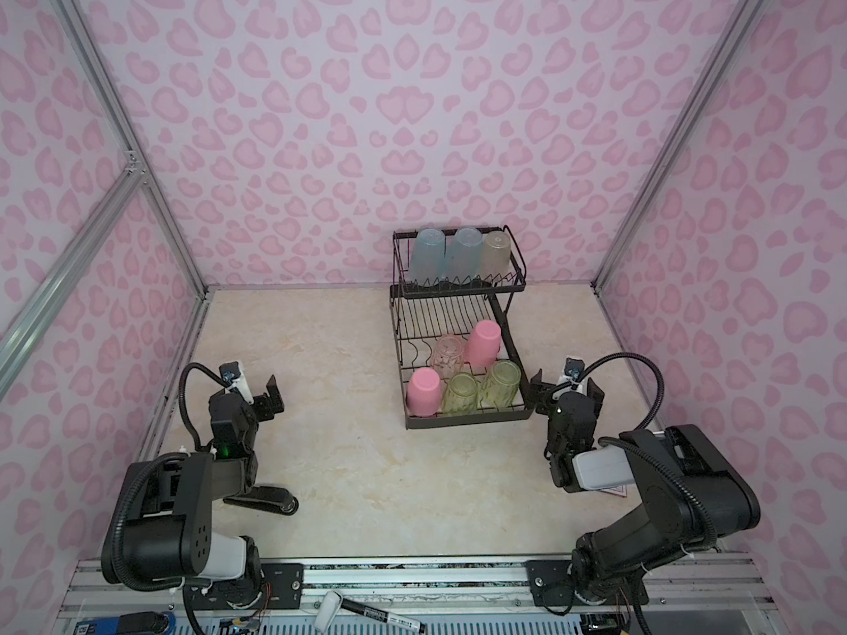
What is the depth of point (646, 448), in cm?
50.5
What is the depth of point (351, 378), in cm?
103.3
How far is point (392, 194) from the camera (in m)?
1.045
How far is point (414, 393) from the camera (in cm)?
88.8
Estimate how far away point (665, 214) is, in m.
0.999
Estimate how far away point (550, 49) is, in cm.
81.3
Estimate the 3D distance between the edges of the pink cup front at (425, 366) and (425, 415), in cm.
11.6
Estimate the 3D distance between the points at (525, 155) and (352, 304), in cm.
58.1
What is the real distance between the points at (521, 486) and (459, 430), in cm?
16.5
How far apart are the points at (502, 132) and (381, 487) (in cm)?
81.6
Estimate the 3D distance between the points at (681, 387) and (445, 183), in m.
0.721
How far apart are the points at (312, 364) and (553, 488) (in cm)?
61.4
